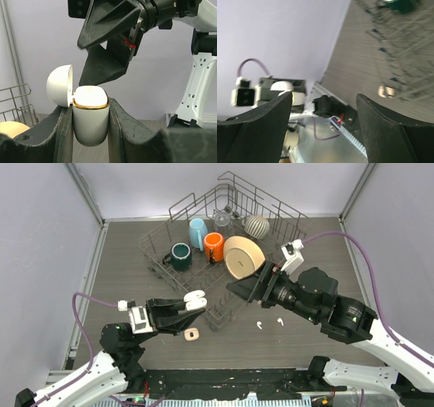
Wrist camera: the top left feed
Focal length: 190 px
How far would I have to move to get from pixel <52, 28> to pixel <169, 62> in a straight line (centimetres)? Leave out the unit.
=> 52.2
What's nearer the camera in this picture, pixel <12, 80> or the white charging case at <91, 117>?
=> white charging case at <91, 117>
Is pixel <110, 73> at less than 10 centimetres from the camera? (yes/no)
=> no
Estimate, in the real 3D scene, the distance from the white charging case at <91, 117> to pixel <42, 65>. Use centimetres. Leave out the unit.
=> 85.7
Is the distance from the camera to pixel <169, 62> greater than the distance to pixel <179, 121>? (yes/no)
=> yes
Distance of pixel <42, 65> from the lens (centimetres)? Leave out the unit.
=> 90.4
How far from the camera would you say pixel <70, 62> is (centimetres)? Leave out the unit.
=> 86.2
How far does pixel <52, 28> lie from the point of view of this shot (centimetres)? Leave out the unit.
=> 83.4
